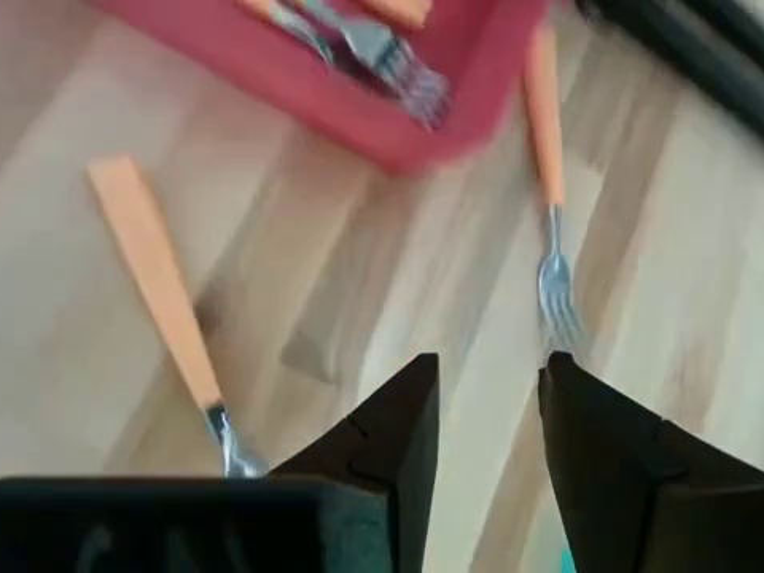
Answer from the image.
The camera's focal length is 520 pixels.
The side of the image the red tray seen at column 471, row 40 must move toward to reach the orange handle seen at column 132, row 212 is the left.
Along the image's vertical axis, the orange handle is displaced from the red tray seen at column 471, row 40 in this direction: down.
